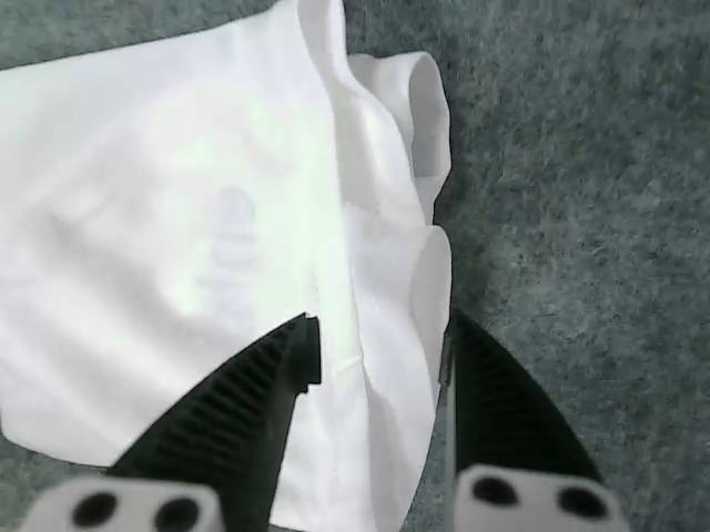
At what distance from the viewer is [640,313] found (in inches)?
7.39

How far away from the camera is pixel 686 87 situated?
0.539 ft

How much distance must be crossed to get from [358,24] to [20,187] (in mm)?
148

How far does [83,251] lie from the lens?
202 mm

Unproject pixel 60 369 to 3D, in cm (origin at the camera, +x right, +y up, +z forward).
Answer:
(-12.2, -4.7, 21.5)

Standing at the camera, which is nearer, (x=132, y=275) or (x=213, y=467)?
(x=213, y=467)

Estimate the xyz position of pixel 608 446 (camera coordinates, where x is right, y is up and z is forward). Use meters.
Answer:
(0.106, -0.076, 0.205)

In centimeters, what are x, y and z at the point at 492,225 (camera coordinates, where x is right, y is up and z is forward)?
(5.3, 1.3, 18.5)

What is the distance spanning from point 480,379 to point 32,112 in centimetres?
19.1

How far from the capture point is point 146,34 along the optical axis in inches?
7.14

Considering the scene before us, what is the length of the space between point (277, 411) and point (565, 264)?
128 mm

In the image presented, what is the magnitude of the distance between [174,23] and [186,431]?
14.9 centimetres

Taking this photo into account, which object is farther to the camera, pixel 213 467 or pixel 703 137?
pixel 703 137

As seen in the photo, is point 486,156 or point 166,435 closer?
point 166,435

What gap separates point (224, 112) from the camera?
0.185 meters

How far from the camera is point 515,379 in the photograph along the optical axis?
0.347ft

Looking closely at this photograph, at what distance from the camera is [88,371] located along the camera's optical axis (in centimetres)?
21.2

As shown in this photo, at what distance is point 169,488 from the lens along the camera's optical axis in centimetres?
7.6

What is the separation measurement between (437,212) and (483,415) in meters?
0.103

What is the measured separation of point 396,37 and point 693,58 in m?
0.096

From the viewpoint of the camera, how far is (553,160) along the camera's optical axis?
0.576ft
